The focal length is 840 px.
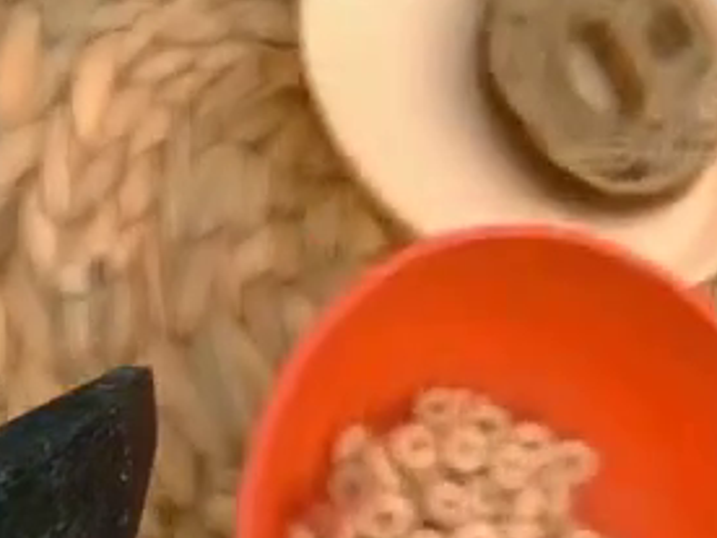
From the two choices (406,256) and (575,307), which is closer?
(406,256)

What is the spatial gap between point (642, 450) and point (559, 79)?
13.0 centimetres

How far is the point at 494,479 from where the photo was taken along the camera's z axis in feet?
0.769

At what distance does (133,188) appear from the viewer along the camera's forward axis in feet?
0.839

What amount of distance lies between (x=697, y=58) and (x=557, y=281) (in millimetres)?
142

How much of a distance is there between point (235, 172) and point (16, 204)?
0.212 ft

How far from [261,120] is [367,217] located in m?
0.047

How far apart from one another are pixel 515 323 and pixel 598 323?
22 mm

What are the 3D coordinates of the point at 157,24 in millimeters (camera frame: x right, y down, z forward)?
(-65, -80, 276)

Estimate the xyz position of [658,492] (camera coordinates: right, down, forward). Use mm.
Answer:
(87, 65, 241)

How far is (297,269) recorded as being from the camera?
26.4 centimetres

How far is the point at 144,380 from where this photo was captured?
0.102 metres

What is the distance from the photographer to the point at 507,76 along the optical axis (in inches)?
11.19

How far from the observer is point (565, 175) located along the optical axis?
27.6 cm

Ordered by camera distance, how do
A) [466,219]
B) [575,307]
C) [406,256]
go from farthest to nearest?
[466,219] > [575,307] > [406,256]

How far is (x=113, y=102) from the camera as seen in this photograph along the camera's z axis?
0.262m

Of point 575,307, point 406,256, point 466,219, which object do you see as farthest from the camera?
point 466,219

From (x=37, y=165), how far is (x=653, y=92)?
209 mm

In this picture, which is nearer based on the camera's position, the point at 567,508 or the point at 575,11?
the point at 567,508

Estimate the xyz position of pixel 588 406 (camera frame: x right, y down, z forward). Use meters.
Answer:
(0.068, 0.040, 0.246)

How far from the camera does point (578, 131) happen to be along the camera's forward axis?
11.16 inches

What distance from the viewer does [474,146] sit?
0.941 ft

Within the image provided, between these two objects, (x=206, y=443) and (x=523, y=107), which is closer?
(x=206, y=443)
